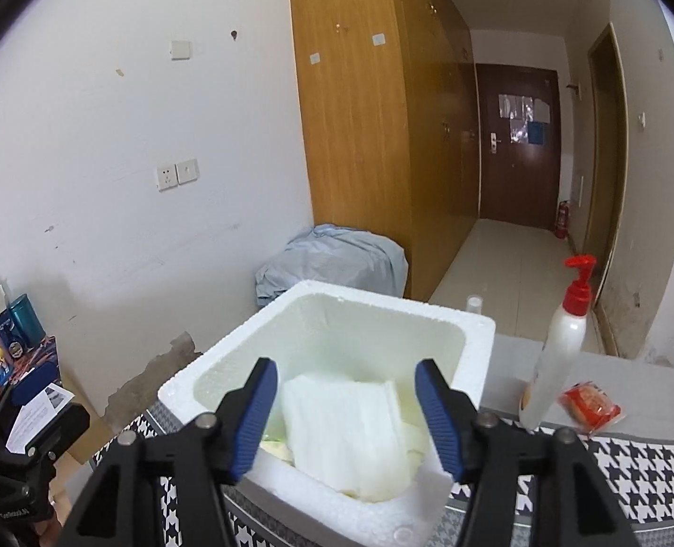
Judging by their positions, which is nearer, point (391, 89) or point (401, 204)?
point (391, 89)

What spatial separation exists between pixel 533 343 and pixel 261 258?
1224mm

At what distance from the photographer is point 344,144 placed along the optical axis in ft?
4.371

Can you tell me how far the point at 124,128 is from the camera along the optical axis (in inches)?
27.34

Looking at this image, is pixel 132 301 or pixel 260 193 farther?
pixel 260 193

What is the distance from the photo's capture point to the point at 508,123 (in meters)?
2.658

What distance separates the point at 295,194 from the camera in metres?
1.486

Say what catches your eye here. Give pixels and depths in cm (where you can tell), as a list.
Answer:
- black-and-white houndstooth tablecloth [647,468]
- white foam box [475,340]: 17.2 cm

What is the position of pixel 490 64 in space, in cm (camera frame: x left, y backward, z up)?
(-179.5, -242.6, 254.8)

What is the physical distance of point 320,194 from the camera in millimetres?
1545

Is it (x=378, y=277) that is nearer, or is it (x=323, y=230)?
(x=378, y=277)

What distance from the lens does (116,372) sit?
80.8 centimetres

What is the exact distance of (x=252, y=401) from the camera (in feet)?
0.278

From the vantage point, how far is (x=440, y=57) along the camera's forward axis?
142.6cm

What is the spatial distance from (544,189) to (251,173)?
3.301 m

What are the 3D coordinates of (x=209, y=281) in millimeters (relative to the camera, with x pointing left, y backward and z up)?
(541, -1144, -30)

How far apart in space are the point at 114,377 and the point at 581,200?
367.8 cm

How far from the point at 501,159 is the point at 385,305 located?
361.4 centimetres
